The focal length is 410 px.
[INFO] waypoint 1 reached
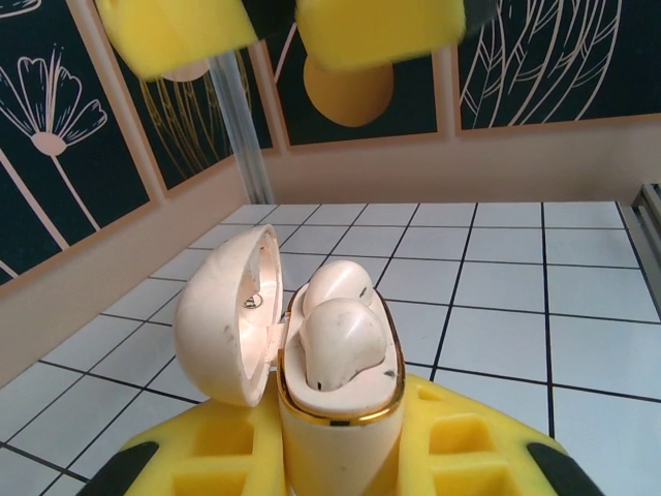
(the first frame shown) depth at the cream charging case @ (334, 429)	0.06 metres
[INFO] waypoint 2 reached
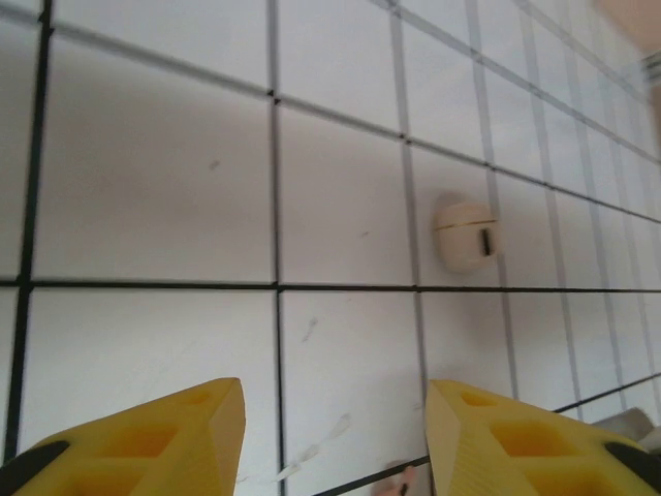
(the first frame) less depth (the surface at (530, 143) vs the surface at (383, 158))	the surface at (530, 143)
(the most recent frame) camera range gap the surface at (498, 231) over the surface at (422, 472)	0.05 metres
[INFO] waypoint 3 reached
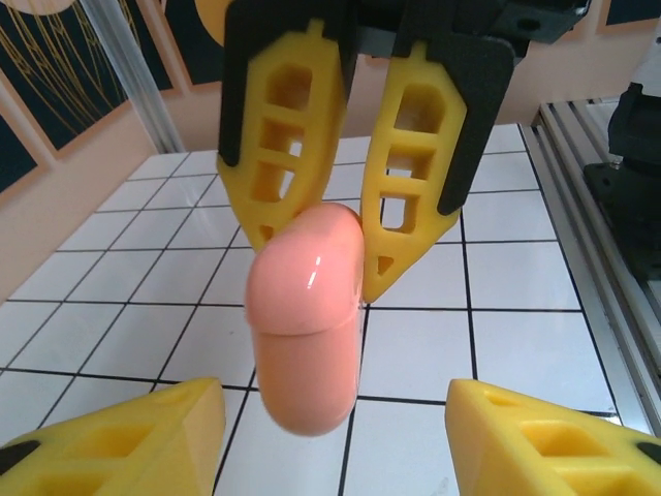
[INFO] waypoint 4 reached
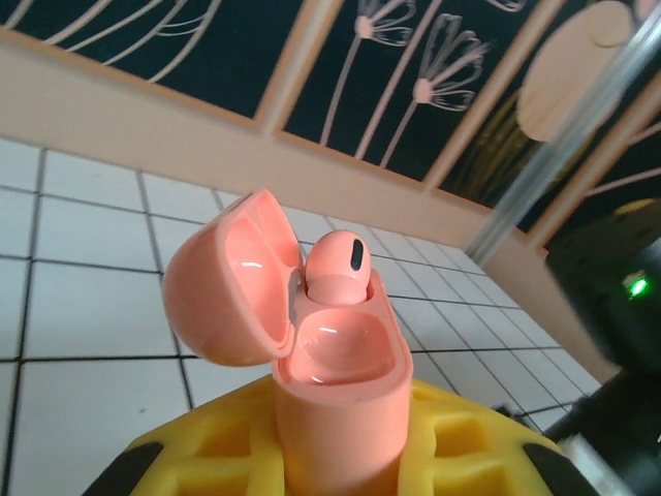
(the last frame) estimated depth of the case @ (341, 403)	0.05 metres
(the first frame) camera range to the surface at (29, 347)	0.53 metres
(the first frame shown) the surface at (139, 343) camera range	0.53 metres
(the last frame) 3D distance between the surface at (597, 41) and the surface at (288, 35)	0.59 metres
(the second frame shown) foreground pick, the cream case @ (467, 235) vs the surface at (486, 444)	the surface at (486, 444)
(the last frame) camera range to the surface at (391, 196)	0.74 metres
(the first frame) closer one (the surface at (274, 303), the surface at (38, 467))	the surface at (274, 303)
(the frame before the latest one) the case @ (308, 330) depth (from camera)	0.07 metres
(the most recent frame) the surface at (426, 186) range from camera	0.77 metres
